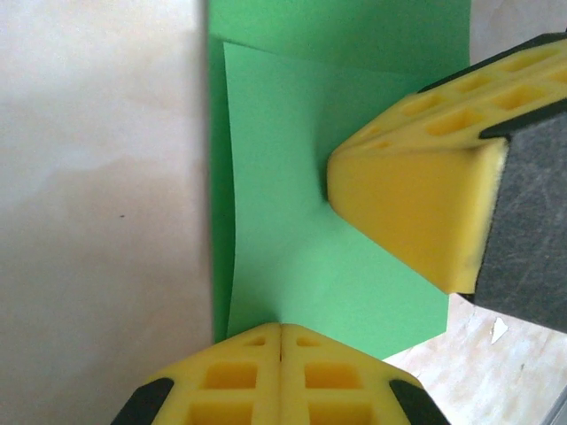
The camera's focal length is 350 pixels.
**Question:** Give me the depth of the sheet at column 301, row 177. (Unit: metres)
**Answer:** That's 0.090 meters.

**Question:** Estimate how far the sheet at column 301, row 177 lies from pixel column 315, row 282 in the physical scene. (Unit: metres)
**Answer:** About 0.030 meters, straight-line.

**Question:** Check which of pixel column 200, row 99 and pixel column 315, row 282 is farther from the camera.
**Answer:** Pixel column 315, row 282.

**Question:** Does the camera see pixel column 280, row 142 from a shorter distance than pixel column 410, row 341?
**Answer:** Yes.

